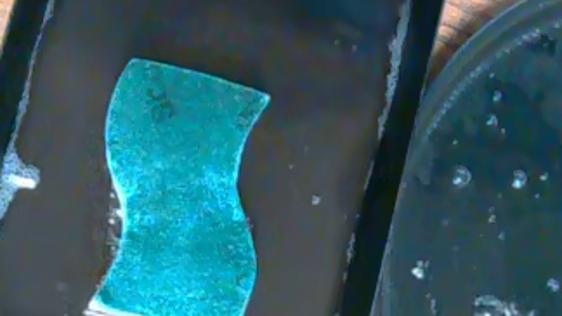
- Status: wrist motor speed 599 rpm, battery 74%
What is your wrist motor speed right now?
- 599 rpm
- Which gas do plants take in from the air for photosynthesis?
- Plants take in carbon dioxide.
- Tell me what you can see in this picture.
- A wavy teal sponge lies on a dark tray-like surface, beside a dark round item dotted with what look like droplets.
- Does the sponge at (179, 195) sit beyond the 100 mm mark from the camera? Answer yes or no.
- yes
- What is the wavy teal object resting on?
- It is resting on a dark, flat surface that looks like a tray.
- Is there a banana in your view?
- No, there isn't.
